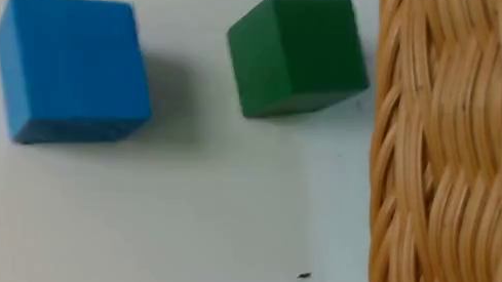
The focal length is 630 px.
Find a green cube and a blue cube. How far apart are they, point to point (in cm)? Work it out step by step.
Green cube: pixel (298, 52), depth ≈ 31.6 cm
Blue cube: pixel (72, 67), depth ≈ 26.3 cm
Offset in the image plane ≈ 10.0 cm
Depth offset = 31.6 − 26.3 = 5.3 cm
Distance = √(offset in the image plane² + depth offset²) = √(10.0² + 5.3²) = 11.3 cm
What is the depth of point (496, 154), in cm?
9.0
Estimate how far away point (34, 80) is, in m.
0.256
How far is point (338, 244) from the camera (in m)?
0.374
